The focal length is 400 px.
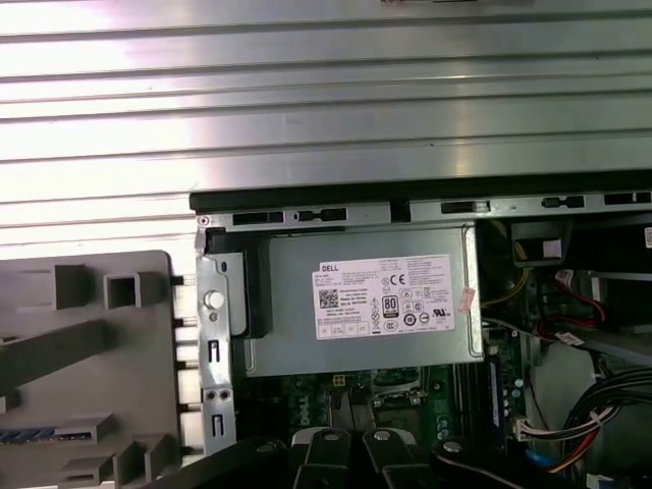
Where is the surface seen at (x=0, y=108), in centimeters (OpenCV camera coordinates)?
(-31.1, -13.4, 38.0)

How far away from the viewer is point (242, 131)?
38.5 cm

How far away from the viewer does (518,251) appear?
23.0 cm

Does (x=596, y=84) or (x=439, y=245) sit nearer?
(x=439, y=245)

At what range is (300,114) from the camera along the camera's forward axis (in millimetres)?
387

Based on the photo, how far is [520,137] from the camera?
15.45 inches

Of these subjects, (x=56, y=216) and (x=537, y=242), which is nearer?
(x=537, y=242)

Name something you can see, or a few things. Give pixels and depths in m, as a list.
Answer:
- box (357,307): 0.224 m
- tray (83,357): 0.340 m

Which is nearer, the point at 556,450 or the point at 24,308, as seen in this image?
the point at 556,450

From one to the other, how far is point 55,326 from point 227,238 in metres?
0.261

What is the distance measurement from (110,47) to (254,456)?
421 millimetres

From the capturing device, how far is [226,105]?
1.265 ft

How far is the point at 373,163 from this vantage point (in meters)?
0.387

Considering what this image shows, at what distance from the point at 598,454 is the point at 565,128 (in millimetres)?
316

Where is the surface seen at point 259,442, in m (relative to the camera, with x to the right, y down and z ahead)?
(-0.018, 0.052, 0.109)

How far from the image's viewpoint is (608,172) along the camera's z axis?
0.219m

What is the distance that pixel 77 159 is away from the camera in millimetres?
380

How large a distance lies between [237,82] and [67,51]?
16.6 centimetres
